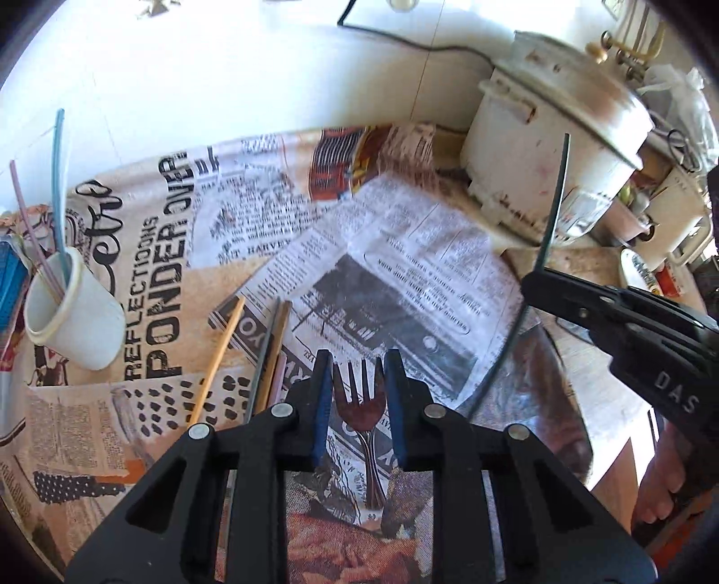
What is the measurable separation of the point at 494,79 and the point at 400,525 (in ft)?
1.630

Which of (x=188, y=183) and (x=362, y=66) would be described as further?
(x=188, y=183)

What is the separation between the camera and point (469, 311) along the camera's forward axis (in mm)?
275

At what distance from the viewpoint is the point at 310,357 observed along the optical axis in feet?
0.739

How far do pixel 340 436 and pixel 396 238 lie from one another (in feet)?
0.709

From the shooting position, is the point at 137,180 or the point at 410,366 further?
the point at 137,180

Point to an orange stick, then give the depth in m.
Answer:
[220, 355], 0.210 m

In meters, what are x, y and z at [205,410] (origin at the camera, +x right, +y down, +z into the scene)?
(-0.128, 0.100, 0.187)

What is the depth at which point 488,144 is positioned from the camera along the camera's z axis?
0.989 ft

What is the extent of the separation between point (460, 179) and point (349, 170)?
0.529 feet

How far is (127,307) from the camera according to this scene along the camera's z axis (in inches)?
8.52

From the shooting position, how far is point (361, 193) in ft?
1.125

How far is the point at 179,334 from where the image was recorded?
215 millimetres

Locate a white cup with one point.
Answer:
(77, 310)

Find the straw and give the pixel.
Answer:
[555, 202]

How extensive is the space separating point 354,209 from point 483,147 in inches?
7.82

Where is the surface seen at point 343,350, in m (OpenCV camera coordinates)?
(-0.014, 0.052, 0.233)

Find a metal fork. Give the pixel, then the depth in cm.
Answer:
[360, 411], 20.9 cm

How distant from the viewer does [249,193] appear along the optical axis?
31.8cm

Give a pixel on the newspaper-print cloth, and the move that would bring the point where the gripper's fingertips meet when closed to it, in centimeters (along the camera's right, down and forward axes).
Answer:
[405, 252], offset (5.0, -7.6, 17.1)

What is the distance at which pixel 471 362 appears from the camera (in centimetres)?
24.5
